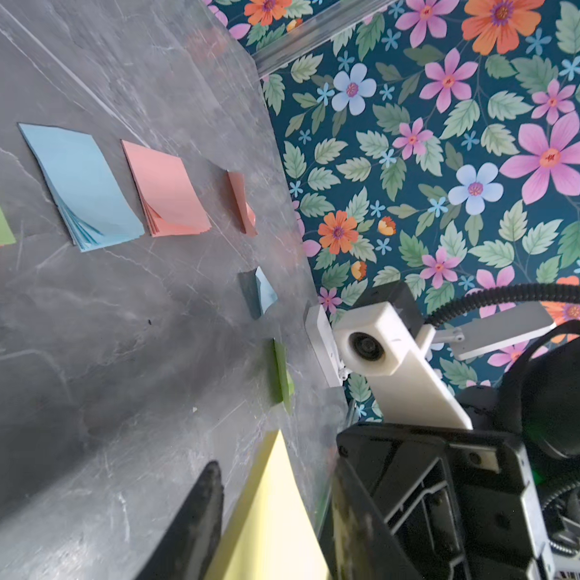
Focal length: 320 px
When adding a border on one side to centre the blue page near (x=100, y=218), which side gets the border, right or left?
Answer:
Left.
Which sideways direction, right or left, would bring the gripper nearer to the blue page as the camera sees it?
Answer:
Left.
